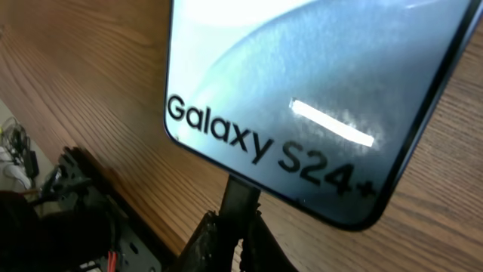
Euclidean distance, fingertips → the phone @ (307, 79) (mm)?
Roughly 62 mm.
